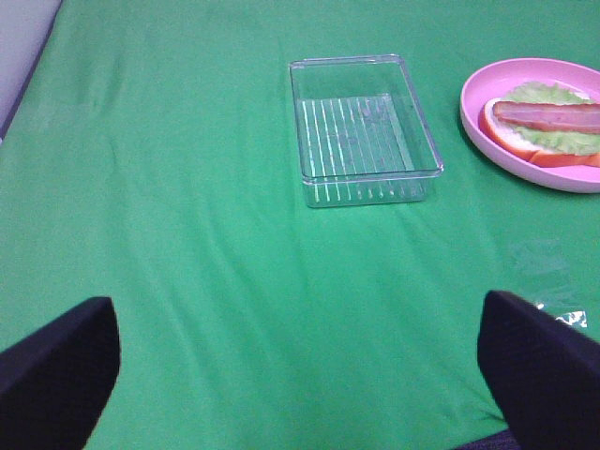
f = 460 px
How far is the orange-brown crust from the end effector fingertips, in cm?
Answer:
44.5 centimeters.
